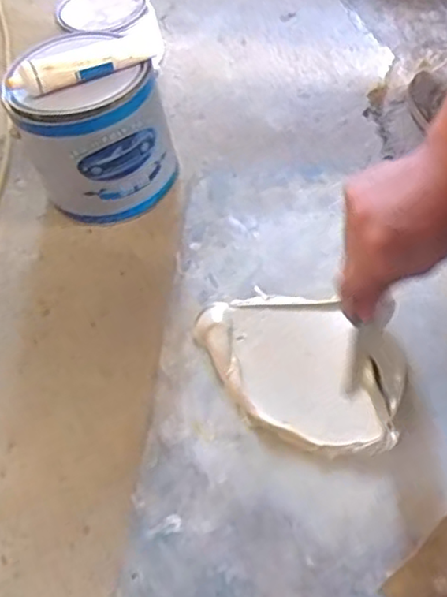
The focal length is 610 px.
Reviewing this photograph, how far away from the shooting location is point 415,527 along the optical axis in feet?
1.639

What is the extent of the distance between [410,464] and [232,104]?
50.8 centimetres

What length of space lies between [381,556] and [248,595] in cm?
10.0

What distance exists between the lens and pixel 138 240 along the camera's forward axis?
2.312 ft

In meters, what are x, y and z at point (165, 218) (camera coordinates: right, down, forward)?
(-0.064, -0.094, 0.711)

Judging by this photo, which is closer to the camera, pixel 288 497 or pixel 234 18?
pixel 288 497

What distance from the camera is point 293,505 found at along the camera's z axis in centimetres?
52.6

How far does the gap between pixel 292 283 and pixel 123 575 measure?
274 mm

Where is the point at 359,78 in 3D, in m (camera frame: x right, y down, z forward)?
(0.190, -0.307, 0.805)

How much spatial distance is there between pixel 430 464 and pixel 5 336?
0.417 metres

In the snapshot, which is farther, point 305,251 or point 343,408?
point 305,251

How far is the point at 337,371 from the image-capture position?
0.567 meters

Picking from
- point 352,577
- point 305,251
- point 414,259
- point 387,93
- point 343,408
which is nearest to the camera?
point 414,259

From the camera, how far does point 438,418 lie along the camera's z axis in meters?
0.538

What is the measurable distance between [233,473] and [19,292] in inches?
11.80

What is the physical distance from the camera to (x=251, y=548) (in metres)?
0.517

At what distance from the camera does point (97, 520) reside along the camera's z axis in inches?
21.80

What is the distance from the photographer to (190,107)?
0.817 meters

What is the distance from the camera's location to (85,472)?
1.891 ft

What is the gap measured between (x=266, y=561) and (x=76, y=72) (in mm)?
456

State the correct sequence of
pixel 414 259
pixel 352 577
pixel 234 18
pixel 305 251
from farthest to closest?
pixel 234 18 > pixel 305 251 > pixel 352 577 > pixel 414 259

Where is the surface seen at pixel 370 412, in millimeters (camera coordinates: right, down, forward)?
(125, 92, 537)

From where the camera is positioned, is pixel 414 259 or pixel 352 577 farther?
pixel 352 577
